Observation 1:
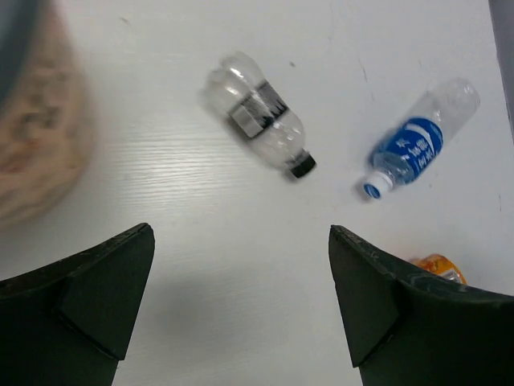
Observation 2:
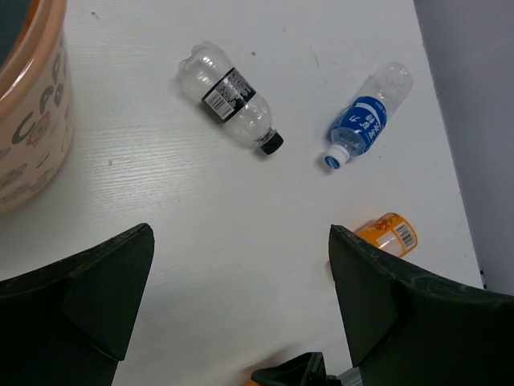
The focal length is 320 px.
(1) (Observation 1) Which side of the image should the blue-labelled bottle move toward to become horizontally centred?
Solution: left
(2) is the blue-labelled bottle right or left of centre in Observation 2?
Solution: right
